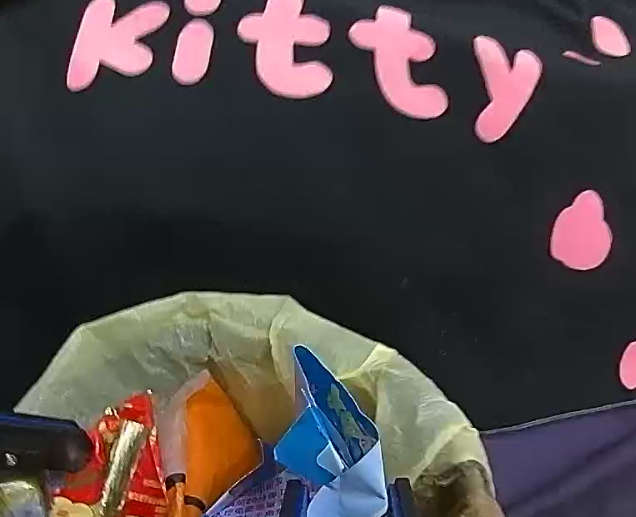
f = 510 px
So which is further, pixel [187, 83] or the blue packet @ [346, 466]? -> Pixel [187, 83].
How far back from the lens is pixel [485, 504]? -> About 13.0 cm.
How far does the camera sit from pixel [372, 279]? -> About 28.5 cm.
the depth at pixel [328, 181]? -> About 27.0 cm.
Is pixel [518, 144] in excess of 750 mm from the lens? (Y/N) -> N.
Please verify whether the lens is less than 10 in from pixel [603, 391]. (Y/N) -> N.
